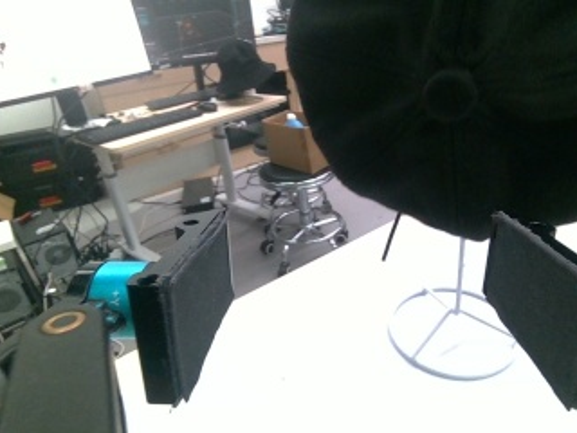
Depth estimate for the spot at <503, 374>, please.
0.356m.
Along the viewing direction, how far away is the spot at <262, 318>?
0.477m.
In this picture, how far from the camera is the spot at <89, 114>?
1.669m.
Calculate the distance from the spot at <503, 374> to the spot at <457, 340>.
0.056m.
